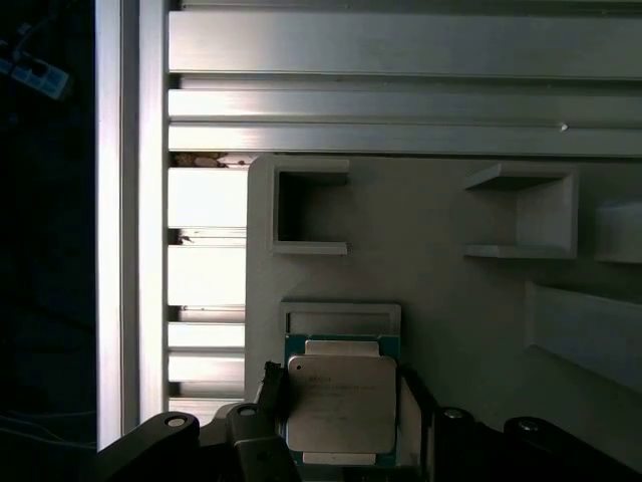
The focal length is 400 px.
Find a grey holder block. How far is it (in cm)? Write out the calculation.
Pixel: (545, 186)
Edge pixels: (521, 163), (521, 257)
Size in pixels = 257 - 163 = 94 px
Real size ≈ 3.8 cm
Distance from the camera = focal length · real size / size in pixels = 400 · 3.8 / 94 = 16.2 cm
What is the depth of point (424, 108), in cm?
20.4
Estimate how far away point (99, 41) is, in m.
0.200
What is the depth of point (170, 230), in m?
0.206
